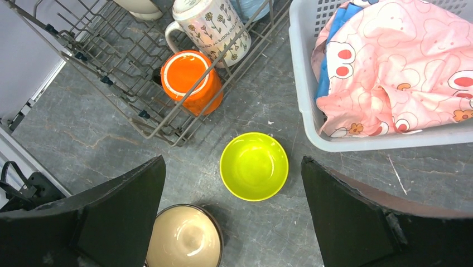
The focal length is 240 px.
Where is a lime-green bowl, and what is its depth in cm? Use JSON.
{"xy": [253, 159], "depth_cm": 43.6}
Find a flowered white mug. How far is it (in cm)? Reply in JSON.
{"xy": [207, 19], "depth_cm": 35.5}
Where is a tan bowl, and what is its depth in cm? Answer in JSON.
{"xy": [186, 242], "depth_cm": 43.0}
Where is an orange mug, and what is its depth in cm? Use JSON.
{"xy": [186, 66], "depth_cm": 36.7}
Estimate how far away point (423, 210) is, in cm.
6.8
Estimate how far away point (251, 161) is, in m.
0.436
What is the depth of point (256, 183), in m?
0.428
